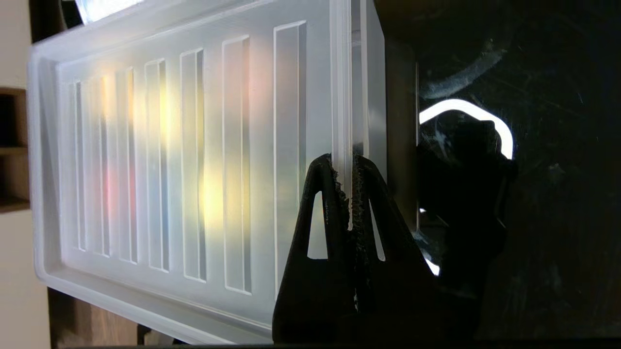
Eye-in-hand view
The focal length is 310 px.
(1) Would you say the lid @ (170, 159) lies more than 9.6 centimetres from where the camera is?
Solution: yep
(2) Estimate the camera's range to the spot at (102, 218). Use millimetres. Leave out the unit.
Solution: 244
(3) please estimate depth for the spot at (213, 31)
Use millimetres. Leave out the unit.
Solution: 186
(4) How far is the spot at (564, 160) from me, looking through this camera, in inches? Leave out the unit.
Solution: 6.7
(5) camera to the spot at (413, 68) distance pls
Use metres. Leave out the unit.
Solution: 0.199
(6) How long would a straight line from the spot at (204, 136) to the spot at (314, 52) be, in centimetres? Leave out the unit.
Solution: 8.7
